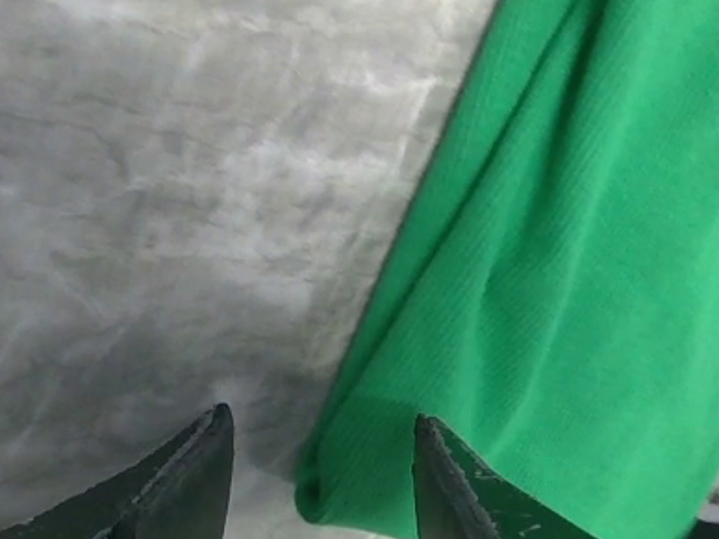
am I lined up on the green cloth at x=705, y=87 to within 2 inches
no

